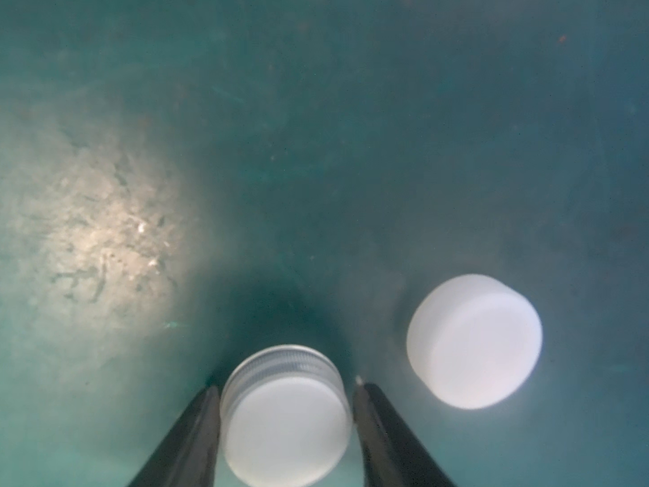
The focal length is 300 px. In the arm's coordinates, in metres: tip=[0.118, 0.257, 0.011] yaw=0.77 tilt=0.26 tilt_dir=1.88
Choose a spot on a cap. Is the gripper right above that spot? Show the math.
Cap: pixel (286, 440)
Going straight down, the gripper lands at: (282, 406)
Error right in the image ≈ -0.001 m
Error up in the image ≈ 0.001 m
Image right, in the arm's axes = (cos(yaw), sin(yaw)) = (cos(0.77), sin(0.77)) = (0.718, 0.696)
Image up, in the arm's axes = (-sin(yaw), cos(yaw)) = (-0.696, 0.718)
Move = error right * image right + error up * image up = -0.001 * (0.718, 0.696) + 0.001 * (-0.696, 0.718) = (-0.001, 0.000) m
Goal = tip + move = (0.118, 0.257) + (-0.001, 0.000) = (0.117, 0.257) m
Length of the move = sqrt((-0.001)^2 + 0.000^2) = 0.001 m
Lined up (within 0.02 m)? 0.001 < 0.02, so yes
